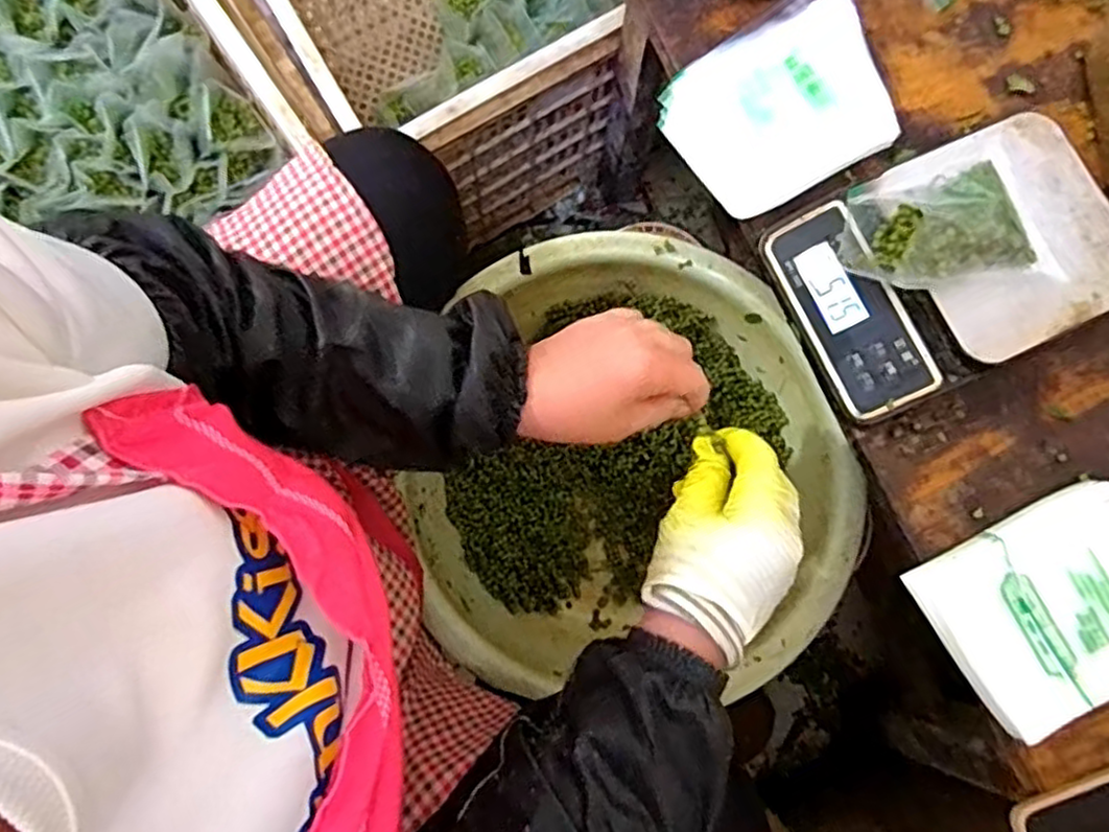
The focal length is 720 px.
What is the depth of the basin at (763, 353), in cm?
63.9
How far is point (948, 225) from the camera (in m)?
0.425
